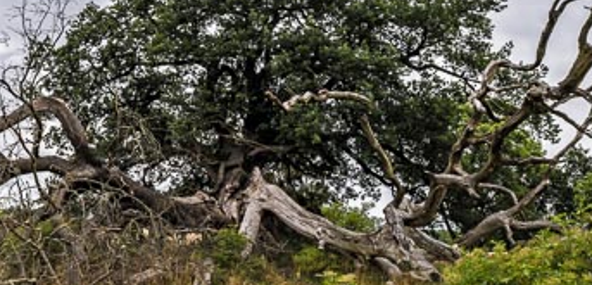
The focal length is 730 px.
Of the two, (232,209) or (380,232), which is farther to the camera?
(232,209)

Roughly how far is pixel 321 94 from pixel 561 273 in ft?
16.4

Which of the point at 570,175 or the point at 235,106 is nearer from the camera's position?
the point at 235,106

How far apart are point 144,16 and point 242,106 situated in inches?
123

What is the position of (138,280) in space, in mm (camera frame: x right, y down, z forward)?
(-1840, 1620, 8574)

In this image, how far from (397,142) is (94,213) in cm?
917

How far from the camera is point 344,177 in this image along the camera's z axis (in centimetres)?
1766

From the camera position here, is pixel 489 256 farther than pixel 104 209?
No

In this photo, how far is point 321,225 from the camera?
511 inches

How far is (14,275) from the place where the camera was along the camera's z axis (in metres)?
8.66

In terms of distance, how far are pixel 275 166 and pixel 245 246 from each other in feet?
19.5

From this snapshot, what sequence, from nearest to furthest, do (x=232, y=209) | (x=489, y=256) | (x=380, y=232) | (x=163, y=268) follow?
(x=489, y=256) → (x=163, y=268) → (x=380, y=232) → (x=232, y=209)

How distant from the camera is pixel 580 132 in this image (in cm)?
827

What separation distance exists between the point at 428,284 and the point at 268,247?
10.8 feet

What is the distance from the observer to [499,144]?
8006mm

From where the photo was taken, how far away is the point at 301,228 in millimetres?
13087

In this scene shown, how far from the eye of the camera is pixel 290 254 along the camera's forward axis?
45.1ft

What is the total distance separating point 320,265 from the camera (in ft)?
40.0

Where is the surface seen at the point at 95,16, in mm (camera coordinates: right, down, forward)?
(-4349, -2740, 15977)

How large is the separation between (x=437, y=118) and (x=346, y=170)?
2688mm

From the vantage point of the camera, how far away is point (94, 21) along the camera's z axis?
15.9 metres

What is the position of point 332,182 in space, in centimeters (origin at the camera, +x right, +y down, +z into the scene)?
(89, 97, 1774)

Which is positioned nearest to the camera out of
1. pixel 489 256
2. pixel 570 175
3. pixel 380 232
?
pixel 489 256
